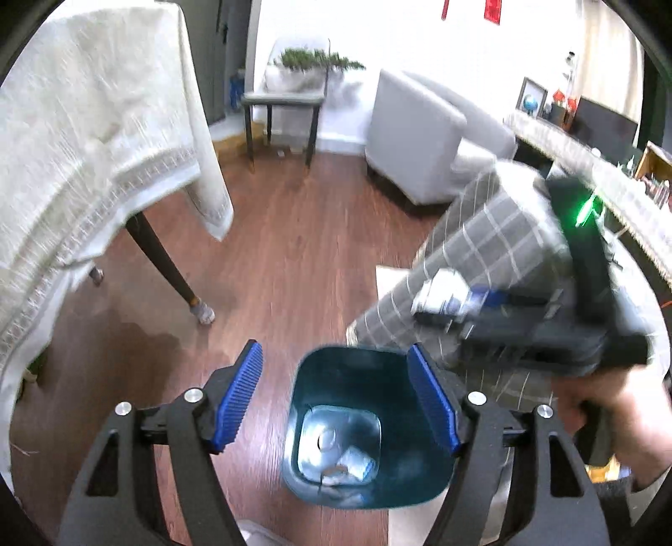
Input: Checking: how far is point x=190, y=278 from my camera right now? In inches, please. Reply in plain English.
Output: It's about 29.0 in away.
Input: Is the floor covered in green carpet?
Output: No, the floor is brown and looks like wood.
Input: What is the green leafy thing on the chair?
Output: It is a plant in a white pot.
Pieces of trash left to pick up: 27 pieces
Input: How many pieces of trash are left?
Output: There are 27 pieces of trash left to pick up.
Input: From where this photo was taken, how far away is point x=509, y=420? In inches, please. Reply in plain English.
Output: Its depth is about 2.4 in.
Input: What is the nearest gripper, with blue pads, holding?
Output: Nothing
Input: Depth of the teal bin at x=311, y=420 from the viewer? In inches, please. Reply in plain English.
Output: It's roughly 20.0 in from the lens.
